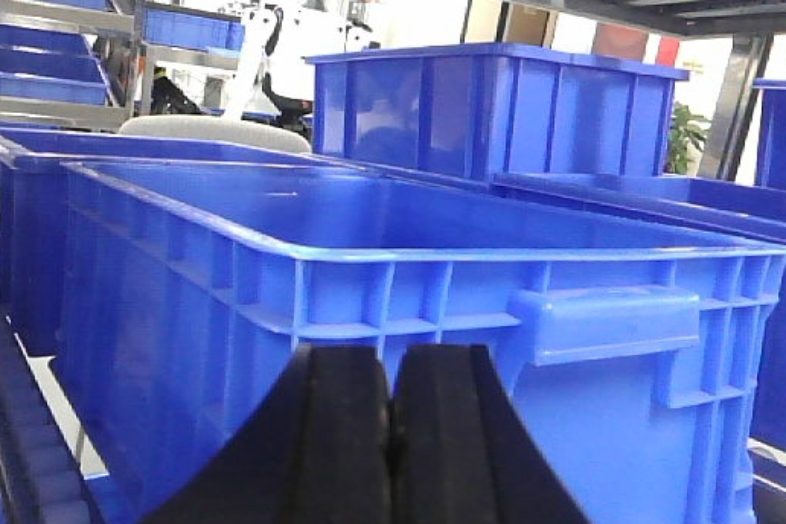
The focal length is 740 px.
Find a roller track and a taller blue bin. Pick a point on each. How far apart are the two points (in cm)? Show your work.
Roller track: pixel (15, 427), depth ~ 51.6 cm
Taller blue bin: pixel (494, 111), depth ~ 83.7 cm
Offset across the image ~ 45.2 cm
Depth offset = 83.7 - 51.6 = 32.1 cm
Total distance = sqrt(offset across the image**2 + depth offset**2) = sqrt(45.2**2 + 32.1**2) = 55.4 cm
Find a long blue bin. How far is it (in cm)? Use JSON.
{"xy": [408, 290], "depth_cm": 29.4}
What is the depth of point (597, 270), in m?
0.353
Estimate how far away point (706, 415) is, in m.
0.410
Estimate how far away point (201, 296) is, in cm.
33.9
